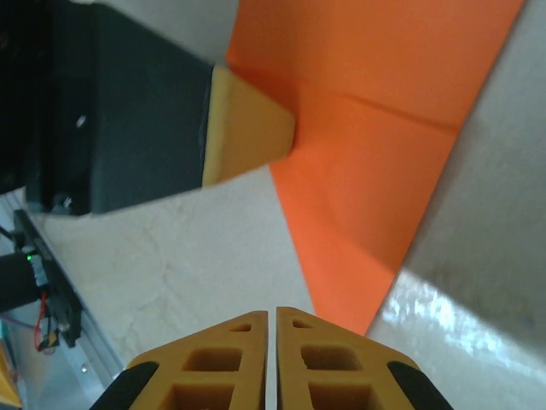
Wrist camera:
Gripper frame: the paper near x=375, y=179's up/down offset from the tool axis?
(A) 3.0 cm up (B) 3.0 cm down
A
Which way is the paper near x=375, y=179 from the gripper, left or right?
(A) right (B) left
A
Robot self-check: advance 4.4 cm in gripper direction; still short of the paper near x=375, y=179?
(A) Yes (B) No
B
